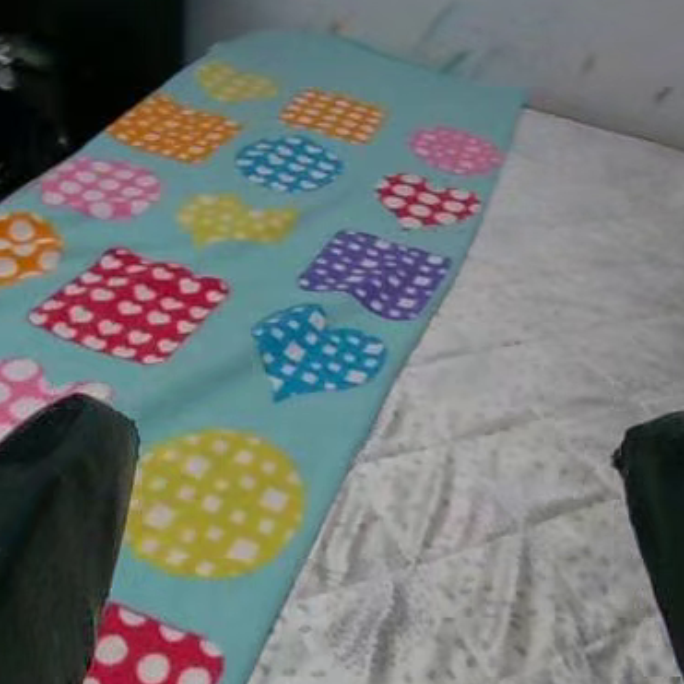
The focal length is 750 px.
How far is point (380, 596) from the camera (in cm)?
52.2
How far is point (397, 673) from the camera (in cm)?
48.3
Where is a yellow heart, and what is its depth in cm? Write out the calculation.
Location: (214, 218)
Endpoints: (179, 220), (295, 217)
Size in the image = sqrt((295 - 179)**2 + (220 - 217)**2) = 116 px
Physical size ~ 13.0 cm
Distance = focal length * physical size / size in the image = 750 * 13.0 / 116 = 84.1 cm
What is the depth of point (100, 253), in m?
0.75
